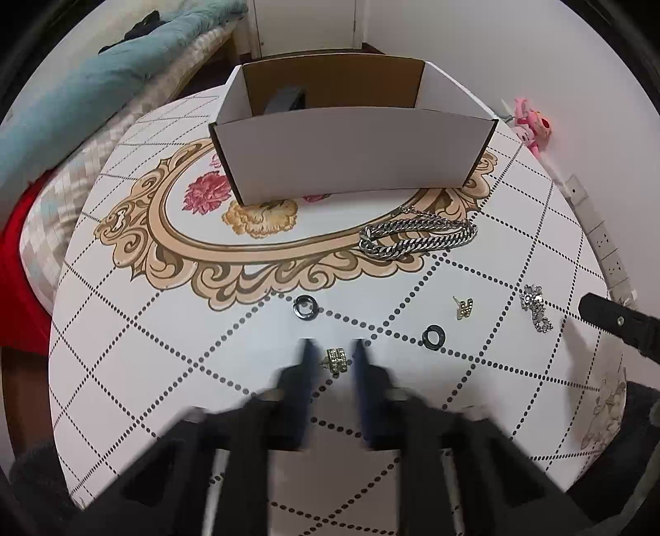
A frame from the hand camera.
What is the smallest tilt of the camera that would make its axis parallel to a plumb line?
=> ~26 degrees
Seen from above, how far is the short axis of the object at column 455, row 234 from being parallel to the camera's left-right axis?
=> ~76 degrees
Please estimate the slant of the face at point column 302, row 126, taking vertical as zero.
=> ~1 degree
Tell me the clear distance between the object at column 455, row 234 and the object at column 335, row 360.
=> ~0.058 meters
